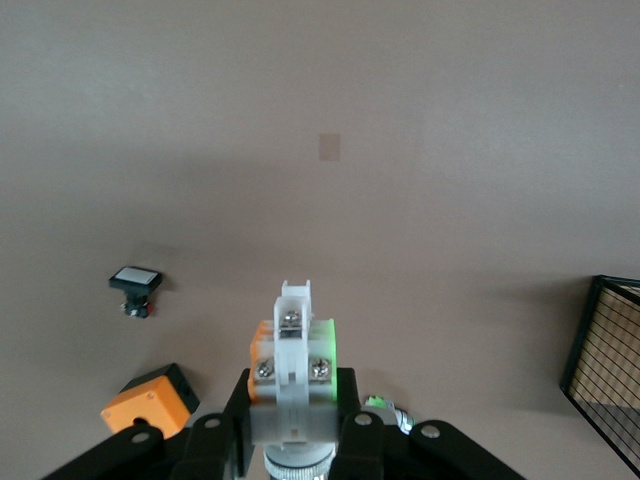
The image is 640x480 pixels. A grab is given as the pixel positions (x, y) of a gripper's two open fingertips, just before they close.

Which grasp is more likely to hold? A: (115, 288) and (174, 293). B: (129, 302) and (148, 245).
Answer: A

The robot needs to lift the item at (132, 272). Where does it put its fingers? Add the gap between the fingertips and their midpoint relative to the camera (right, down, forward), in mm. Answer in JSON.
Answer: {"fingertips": [[116, 300], [167, 286]], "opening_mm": 72, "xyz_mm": [-225, 61, 478]}

